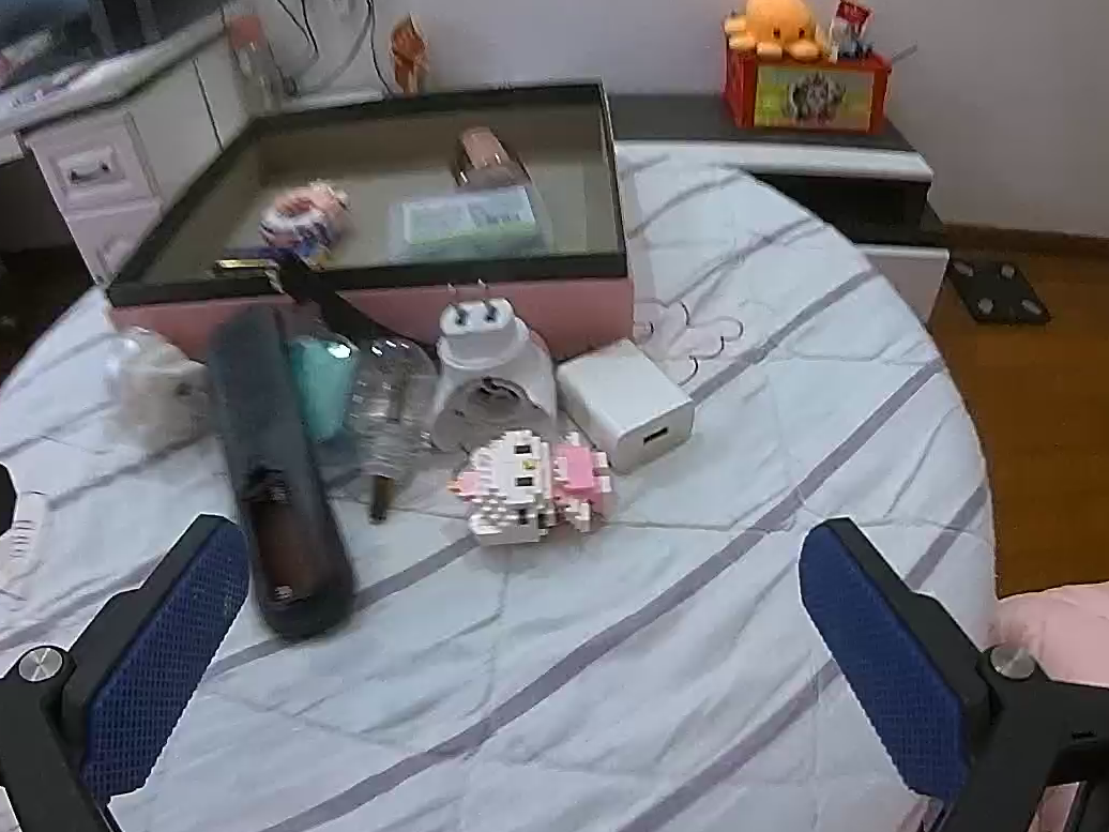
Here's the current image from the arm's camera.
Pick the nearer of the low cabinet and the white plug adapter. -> The white plug adapter
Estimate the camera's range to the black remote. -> Roughly 242 millimeters
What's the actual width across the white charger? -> Roughly 56 millimeters
